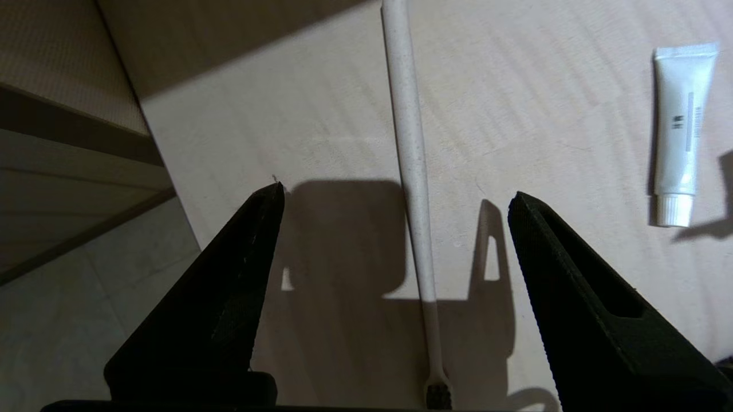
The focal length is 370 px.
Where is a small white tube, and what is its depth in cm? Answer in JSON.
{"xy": [681, 132], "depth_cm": 14.9}
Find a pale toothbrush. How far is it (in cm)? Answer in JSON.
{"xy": [410, 149], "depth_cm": 15.4}
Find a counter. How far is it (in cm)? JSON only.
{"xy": [515, 103], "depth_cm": 15.9}
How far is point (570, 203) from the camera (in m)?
0.159
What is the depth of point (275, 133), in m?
0.151
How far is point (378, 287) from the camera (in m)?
0.154
